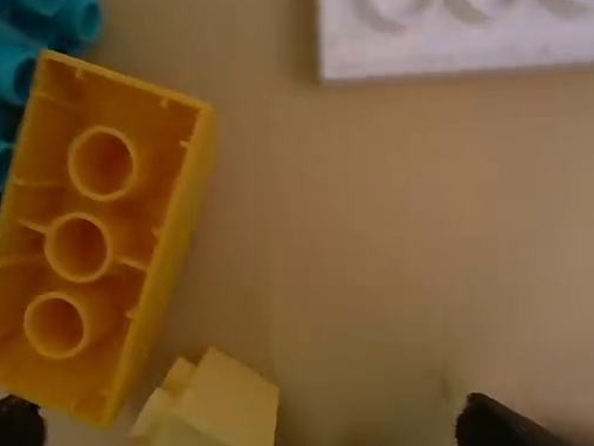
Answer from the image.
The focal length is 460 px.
[request] how much the gripper must go left-right, up-down and front-back for touching the white brick near [463, 14]? Answer in m.
[reply] right 0.040 metres, up 0.075 metres, forward 0.024 metres
[request] Does the yellow brick near [78, 248] appear on the right-hand side relative to the gripper?
[reply] no
[request] From the tips of the fingers, how far forward along the approach axis is the yellow brick near [78, 248]? Answer in m.
[reply] 0.009 metres
